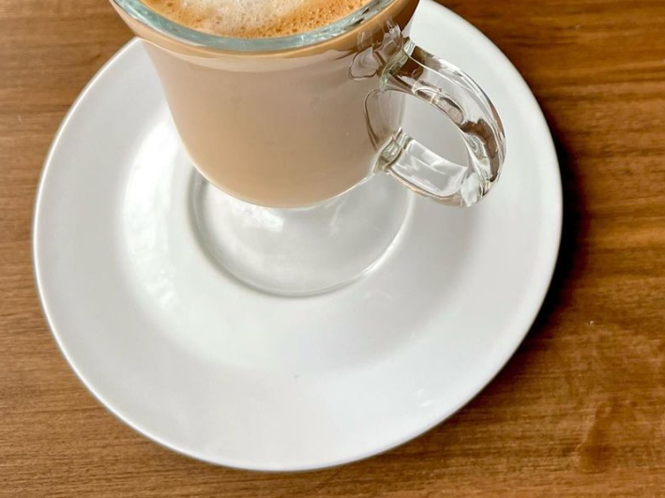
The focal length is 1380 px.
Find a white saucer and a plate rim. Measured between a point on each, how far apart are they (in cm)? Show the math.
White saucer: at (264, 342), depth ≈ 36.1 cm
Plate rim: at (384, 446), depth ≈ 33.7 cm
Gap across the image ≈ 3.8 cm
Depth gap = 36.1 - 33.7 = 2.4 cm
Straight-line distance = √(gap across the image² + depth gap²) = √(3.8² + 2.4²) = 4.5 cm
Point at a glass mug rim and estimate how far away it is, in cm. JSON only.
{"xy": [259, 41], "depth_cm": 30.8}
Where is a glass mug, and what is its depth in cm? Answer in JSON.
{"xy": [307, 102], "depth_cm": 33.8}
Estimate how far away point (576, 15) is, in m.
0.440
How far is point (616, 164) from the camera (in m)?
0.405
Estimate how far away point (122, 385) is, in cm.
34.4
